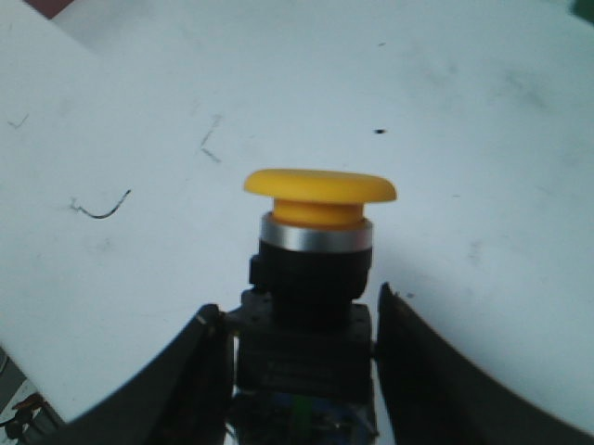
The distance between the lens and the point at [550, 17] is 271 mm.
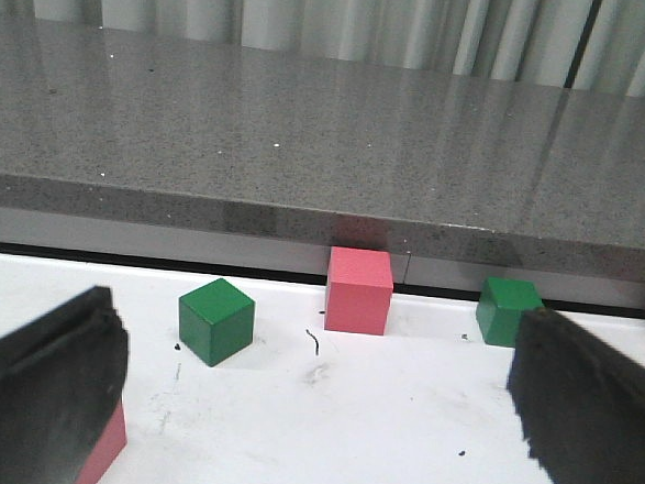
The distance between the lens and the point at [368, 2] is 1045 mm.
